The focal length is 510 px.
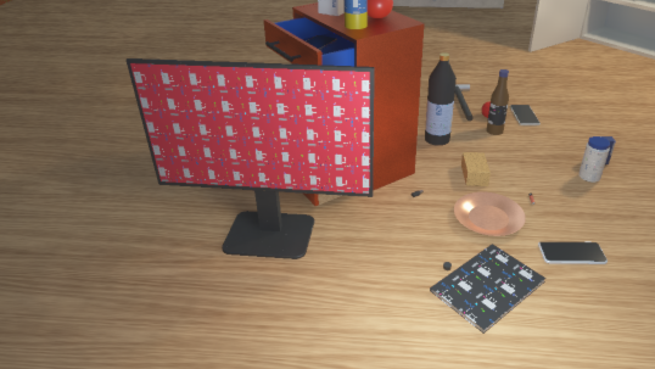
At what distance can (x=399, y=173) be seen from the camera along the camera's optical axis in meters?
1.560

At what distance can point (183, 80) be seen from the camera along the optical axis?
115.3cm

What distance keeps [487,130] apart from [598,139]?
395 millimetres

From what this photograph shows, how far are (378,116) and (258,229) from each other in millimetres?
445

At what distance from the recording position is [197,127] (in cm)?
122.0

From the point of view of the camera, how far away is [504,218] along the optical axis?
1396mm

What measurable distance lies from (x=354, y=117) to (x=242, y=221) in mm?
482

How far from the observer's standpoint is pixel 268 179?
4.194 feet

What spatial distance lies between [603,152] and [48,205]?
162.5cm

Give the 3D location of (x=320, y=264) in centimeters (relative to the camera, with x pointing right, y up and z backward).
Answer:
(-1.5, -19.9, -129.3)

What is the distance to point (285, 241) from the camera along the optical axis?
1.354 meters

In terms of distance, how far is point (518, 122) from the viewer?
72.32 inches

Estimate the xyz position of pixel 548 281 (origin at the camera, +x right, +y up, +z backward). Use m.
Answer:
(0.528, -0.232, -1.208)

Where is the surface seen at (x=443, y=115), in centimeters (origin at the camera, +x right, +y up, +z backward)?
(38.4, 22.9, -165.8)

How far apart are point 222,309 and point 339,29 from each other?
73.8 cm

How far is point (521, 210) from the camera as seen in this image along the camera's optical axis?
1.397 metres

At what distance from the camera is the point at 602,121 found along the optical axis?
1.821m
